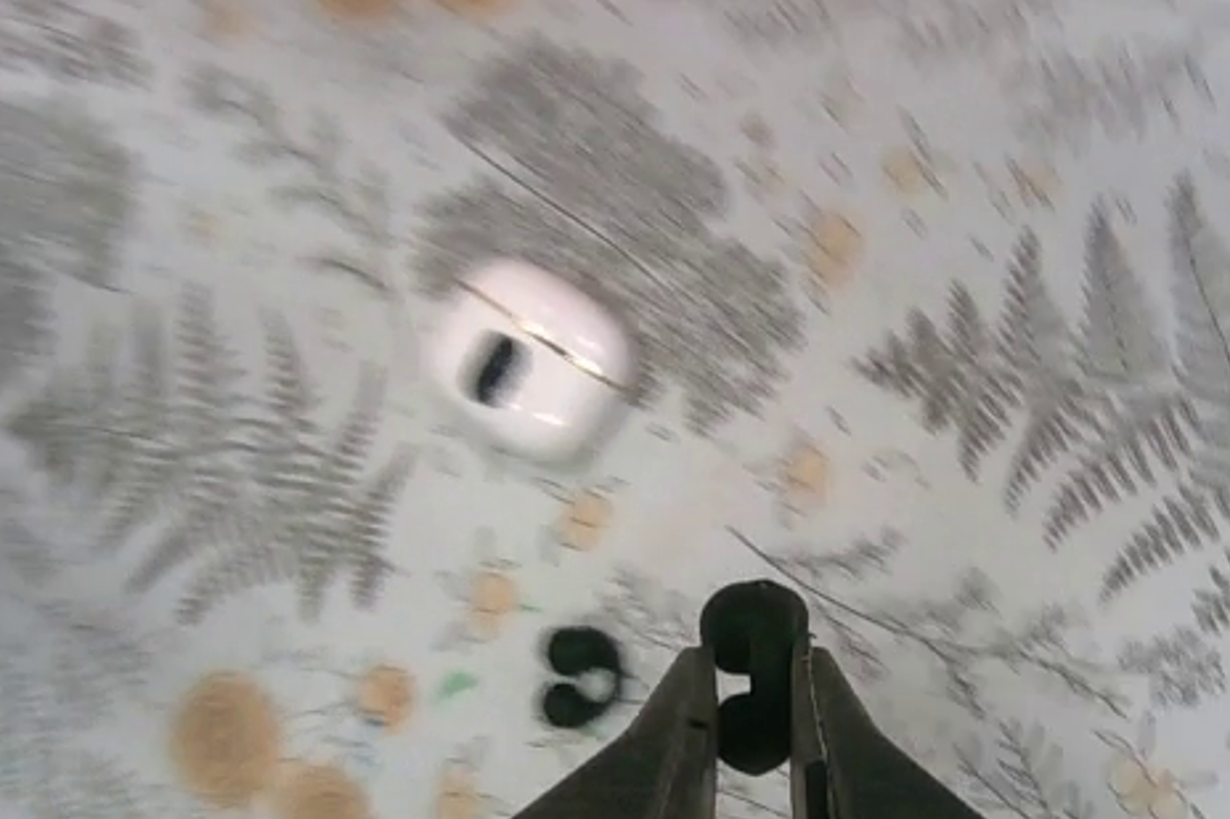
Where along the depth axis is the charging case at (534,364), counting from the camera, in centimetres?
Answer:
Roughly 26.1cm from the viewpoint.
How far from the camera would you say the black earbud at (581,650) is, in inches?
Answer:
Estimated at 10.6in.
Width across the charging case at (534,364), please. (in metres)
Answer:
Maybe 0.051m.
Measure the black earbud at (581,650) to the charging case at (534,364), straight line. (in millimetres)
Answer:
I'd say 74mm.
